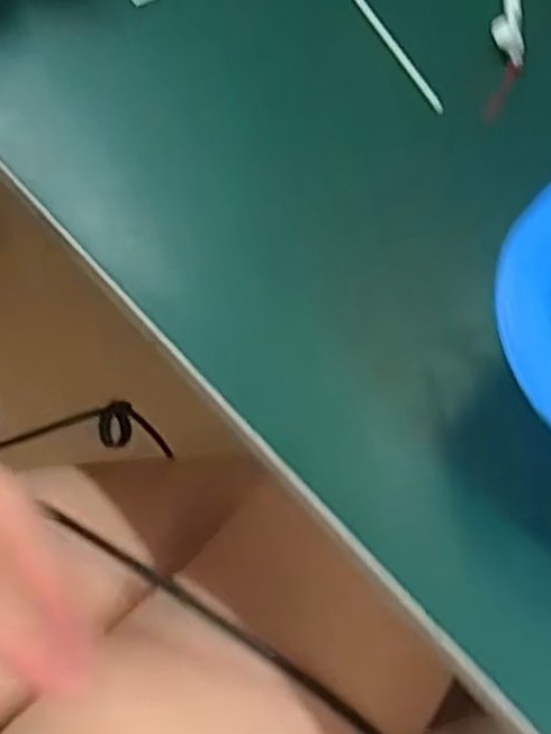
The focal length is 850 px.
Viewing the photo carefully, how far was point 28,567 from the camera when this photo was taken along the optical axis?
0.200m

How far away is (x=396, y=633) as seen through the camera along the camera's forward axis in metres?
0.412

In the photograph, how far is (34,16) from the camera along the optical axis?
0.314 m

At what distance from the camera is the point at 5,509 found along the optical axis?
200mm

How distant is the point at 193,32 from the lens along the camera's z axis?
33.3 cm

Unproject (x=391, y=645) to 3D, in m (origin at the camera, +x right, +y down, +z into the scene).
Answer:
(0.056, 0.130, 0.412)

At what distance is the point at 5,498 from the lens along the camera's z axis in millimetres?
202

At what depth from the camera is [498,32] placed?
280 millimetres

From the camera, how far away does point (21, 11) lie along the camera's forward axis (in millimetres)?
315

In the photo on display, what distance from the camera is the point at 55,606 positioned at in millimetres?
203

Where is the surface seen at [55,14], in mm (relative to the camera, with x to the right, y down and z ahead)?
(-83, -134, 313)
